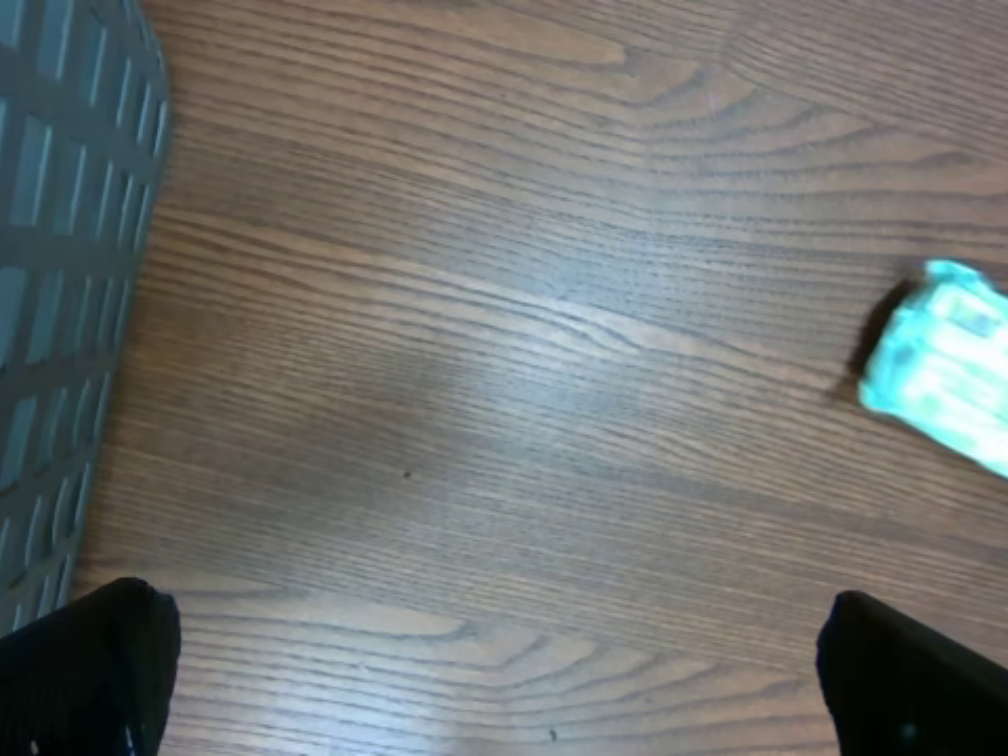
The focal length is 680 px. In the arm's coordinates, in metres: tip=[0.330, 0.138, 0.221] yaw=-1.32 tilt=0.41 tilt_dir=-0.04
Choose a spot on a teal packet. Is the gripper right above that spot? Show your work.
Teal packet: pixel (977, 366)
Going straight down, the gripper lands at: (433, 419)
Gap right in the picture ≈ 0.262 m
Gap up in the picture ≈ 0.027 m
Picture right, in the arm's axes = (cos(yaw), sin(yaw)) = (cos(-1.32), sin(-1.32)) = (0.248, -0.969)
Picture up, in the arm's axes = (-sin(yaw), cos(yaw)) = (0.969, 0.248)
Move = gap right × picture right + gap up × picture up = 0.262 × (0.248, -0.969) + 0.027 × (0.969, 0.248) = (0.091, -0.247) m
New position = tip + move = (0.330, 0.138) + (0.091, -0.247) = (0.421, -0.109) m
Distance to move = √(0.091² + (-0.247)²) = 0.263 m
Lined up (within 0.02 m)? 0.263 ≥ 0.02, so no
